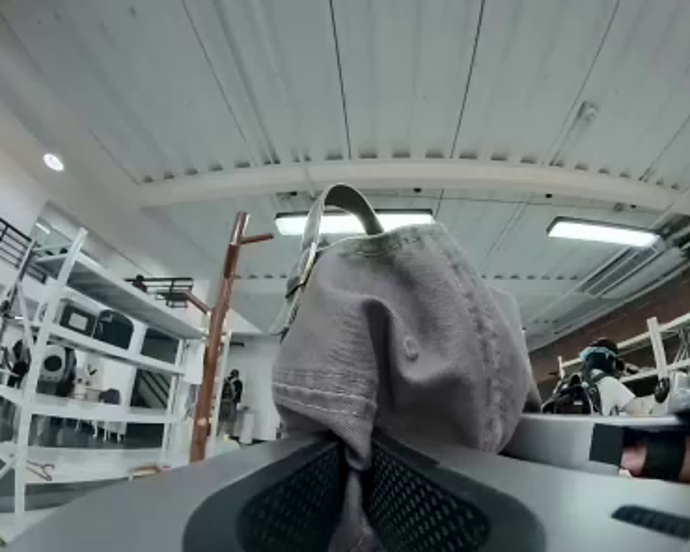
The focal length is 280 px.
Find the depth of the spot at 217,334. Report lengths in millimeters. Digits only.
619
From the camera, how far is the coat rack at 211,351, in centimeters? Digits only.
59.7
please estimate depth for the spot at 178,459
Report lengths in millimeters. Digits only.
2051
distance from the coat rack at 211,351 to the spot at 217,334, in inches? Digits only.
1.6
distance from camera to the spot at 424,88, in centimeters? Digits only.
147.2
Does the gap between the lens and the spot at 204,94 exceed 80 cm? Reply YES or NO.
YES
